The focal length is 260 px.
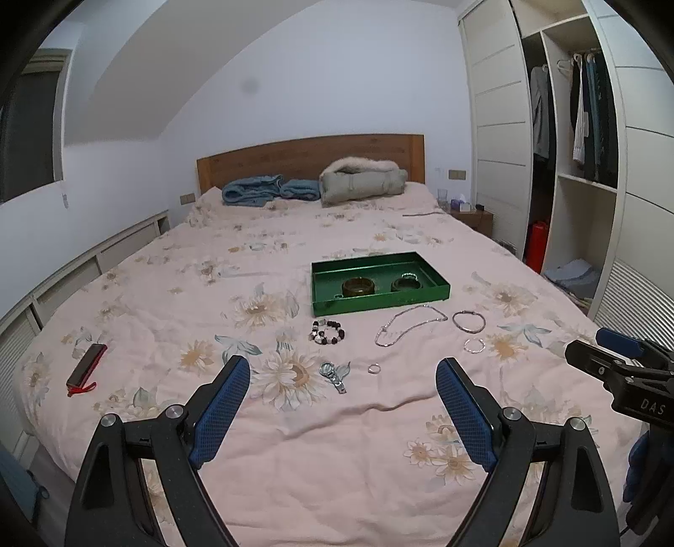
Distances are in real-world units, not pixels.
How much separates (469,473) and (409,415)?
0.116 meters

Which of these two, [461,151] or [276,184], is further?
[461,151]

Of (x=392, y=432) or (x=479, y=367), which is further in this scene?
(x=479, y=367)

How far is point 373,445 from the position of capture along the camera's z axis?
0.886ft

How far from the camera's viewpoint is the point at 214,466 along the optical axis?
9.18 inches

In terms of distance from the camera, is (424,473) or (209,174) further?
(209,174)

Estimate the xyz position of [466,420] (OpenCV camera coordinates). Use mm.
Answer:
(44, 48, 76)

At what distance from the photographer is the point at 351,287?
620mm

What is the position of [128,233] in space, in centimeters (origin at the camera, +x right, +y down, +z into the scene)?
(-165.5, -41.2, 146.3)

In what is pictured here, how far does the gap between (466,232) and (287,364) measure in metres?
0.921

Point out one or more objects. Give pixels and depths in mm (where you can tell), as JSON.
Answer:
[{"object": "wooden headboard", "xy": [312, 158], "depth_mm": 1794}, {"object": "grey fur-trimmed coat", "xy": [362, 181], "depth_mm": 1461}, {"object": "open wardrobe", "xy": [586, 126]}, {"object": "blue blanket", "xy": [261, 190], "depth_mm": 1592}]

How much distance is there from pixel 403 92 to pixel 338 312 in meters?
1.956

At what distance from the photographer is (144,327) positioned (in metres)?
0.497

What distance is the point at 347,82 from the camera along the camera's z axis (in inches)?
61.00

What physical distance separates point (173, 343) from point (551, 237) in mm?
1815

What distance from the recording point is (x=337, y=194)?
1468 mm

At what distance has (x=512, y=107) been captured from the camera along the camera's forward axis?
112.2 cm

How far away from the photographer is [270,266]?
0.770 meters
